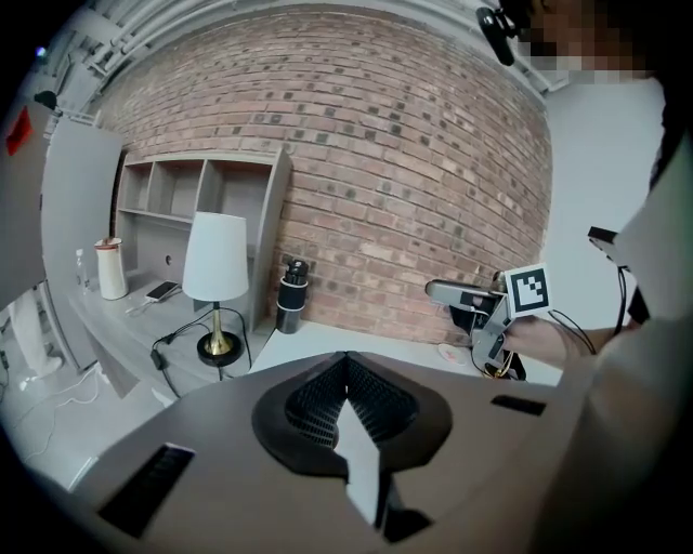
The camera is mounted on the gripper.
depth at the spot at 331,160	20.1 in.
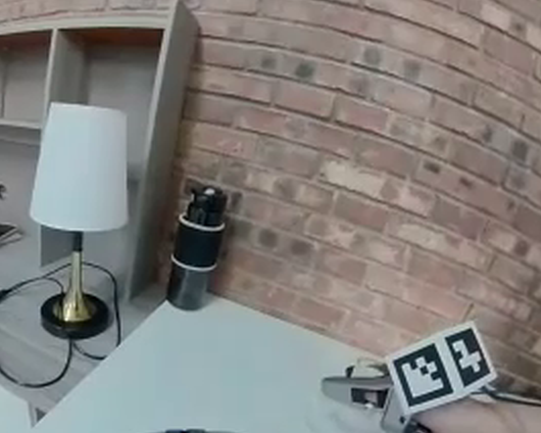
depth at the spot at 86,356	15.6 in.
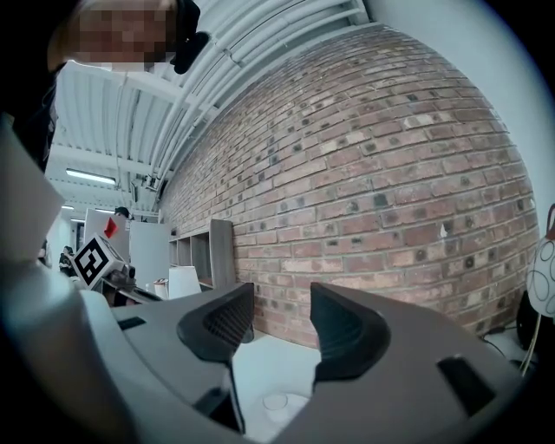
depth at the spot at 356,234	14.3 in.
